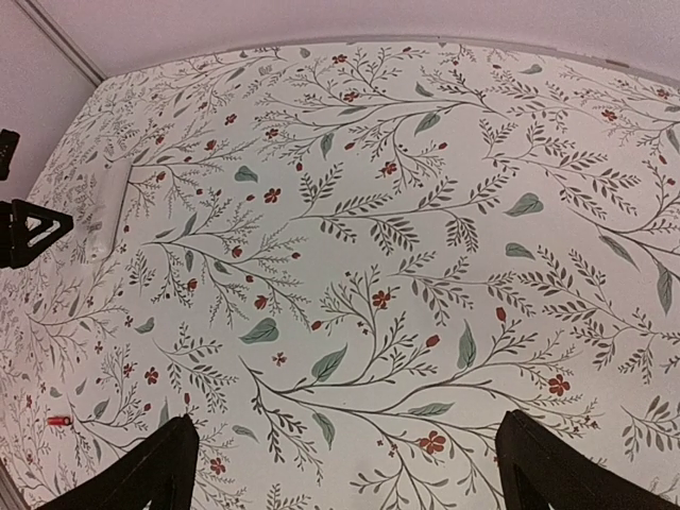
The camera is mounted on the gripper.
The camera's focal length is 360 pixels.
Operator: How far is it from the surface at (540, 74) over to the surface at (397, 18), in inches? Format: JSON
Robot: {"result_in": 7.3}
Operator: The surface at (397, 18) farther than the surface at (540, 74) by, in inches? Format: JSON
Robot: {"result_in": 3.0}
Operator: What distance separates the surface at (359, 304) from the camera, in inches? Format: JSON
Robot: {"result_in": 10.2}
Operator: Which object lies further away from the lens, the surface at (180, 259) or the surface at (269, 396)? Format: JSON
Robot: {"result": "surface at (180, 259)"}
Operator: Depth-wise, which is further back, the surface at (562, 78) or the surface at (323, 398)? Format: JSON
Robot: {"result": "surface at (562, 78)"}
